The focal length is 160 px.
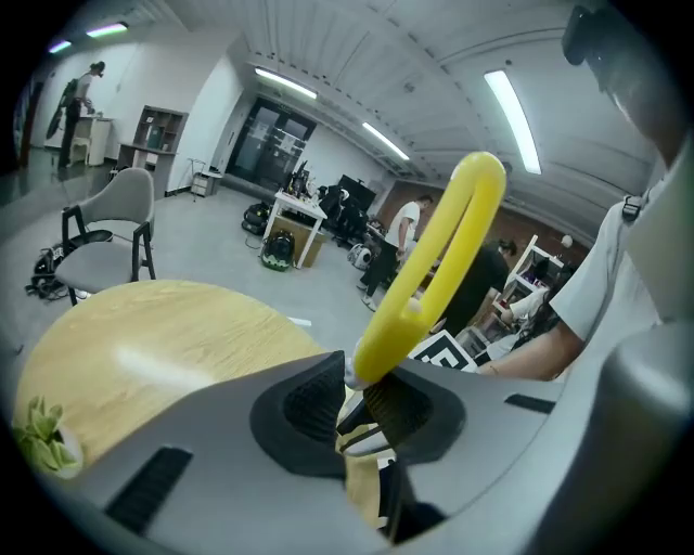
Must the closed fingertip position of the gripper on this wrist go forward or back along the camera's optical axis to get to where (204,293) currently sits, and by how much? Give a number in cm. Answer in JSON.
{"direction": "forward", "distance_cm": 17.9}

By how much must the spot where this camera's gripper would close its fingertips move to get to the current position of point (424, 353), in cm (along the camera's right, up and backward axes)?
(9.0, -5.1, -7.9)

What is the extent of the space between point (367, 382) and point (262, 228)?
2508 mm

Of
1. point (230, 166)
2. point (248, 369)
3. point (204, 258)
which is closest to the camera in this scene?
point (248, 369)

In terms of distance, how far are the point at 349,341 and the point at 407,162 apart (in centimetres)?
450.2

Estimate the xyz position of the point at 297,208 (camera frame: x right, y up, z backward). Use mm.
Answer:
(-540, 687, -1628)

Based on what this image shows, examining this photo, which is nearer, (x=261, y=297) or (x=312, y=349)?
(x=312, y=349)

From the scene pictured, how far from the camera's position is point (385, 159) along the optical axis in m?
4.131

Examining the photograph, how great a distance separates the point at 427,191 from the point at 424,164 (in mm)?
701

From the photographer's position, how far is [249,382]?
0.062 meters

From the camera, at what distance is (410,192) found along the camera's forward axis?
4251 mm

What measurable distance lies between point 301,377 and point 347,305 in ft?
6.293

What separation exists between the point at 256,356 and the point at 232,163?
5561mm

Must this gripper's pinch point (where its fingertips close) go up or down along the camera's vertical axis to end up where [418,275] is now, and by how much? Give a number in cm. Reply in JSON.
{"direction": "up", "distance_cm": 5.3}

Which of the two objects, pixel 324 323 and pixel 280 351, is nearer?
pixel 280 351

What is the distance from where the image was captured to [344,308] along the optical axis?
186.1 cm

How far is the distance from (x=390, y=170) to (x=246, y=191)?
165.47 inches

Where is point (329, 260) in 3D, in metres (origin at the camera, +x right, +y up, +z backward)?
(-0.339, 0.220, -2.812)

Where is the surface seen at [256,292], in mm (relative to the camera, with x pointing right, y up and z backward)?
(-833, -171, -1361)

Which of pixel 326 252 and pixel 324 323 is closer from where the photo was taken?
pixel 324 323

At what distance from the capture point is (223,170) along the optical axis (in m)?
3.325

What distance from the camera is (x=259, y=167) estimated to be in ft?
12.456

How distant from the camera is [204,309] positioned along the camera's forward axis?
0.261 m

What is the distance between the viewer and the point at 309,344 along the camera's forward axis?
342mm

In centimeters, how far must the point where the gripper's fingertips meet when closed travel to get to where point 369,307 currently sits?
210.4

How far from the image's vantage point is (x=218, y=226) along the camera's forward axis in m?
1.868

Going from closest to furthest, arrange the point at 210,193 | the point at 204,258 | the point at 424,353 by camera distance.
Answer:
1. the point at 424,353
2. the point at 204,258
3. the point at 210,193
